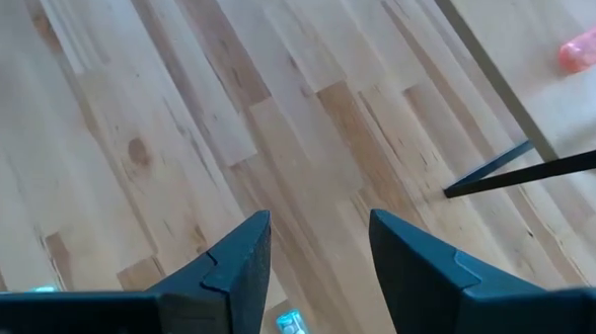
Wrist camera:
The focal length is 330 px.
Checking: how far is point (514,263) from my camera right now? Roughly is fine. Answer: The camera is 14 inches from point (514,263).
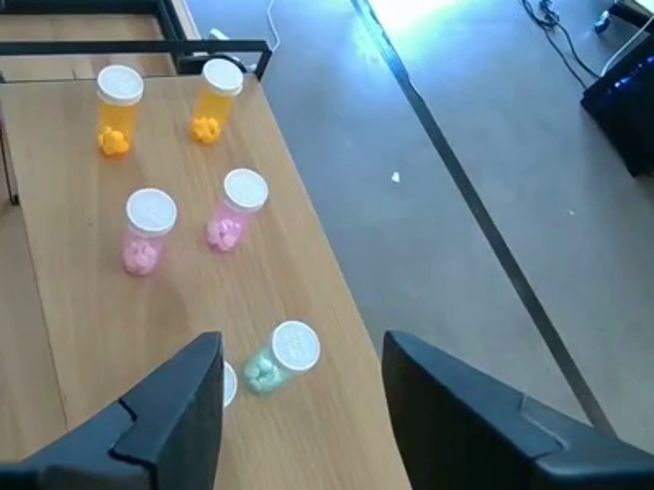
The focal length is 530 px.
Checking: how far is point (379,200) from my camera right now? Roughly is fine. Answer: The camera is 74 inches from point (379,200).
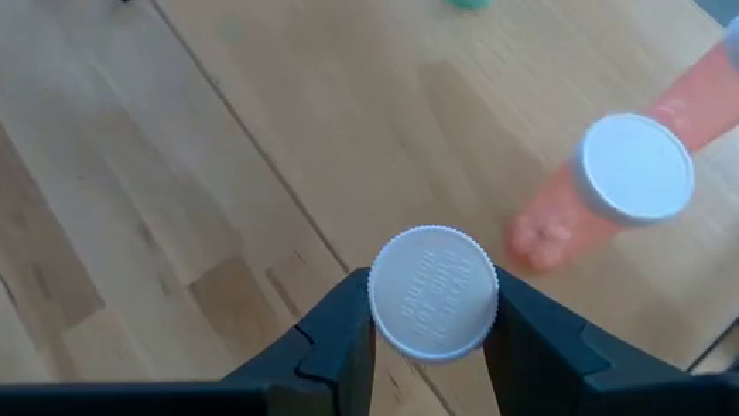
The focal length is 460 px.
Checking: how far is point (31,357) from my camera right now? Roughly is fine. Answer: The camera is 11 inches from point (31,357).
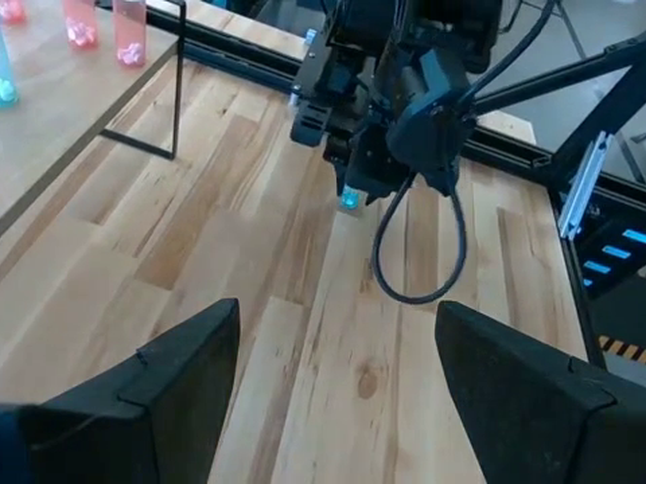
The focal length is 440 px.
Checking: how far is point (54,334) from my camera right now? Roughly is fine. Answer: The camera is 14 inches from point (54,334).
